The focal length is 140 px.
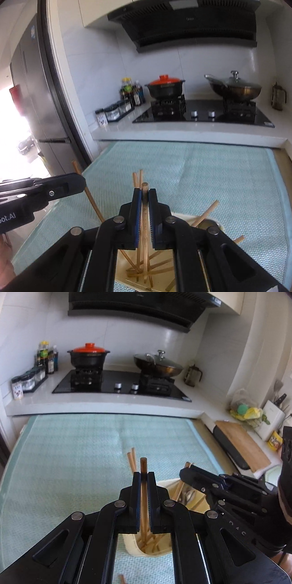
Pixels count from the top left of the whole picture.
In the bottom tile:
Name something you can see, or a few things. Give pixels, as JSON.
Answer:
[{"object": "cream utensil box", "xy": [131, 544]}, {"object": "wooden chopstick", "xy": [143, 494]}]

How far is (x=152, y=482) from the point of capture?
99 millimetres

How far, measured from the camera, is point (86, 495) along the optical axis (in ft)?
0.992

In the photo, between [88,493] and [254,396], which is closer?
[88,493]

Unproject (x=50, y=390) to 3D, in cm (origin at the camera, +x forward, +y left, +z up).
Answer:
(54.0, 46.8, 23.8)

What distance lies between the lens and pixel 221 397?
0.819 m

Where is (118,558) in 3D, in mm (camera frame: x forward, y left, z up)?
(205, 55, -253)

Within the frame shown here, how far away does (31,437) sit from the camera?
1.237 ft

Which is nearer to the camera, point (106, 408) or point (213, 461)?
point (213, 461)

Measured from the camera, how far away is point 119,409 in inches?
22.62

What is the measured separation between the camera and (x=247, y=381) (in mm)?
718

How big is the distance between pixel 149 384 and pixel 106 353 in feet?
1.018

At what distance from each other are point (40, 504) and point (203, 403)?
0.913 metres

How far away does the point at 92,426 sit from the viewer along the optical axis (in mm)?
494

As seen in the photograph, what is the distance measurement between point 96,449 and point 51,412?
0.291 m

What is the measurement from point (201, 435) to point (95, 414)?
0.487 meters

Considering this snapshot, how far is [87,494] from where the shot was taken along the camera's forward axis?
0.304 metres
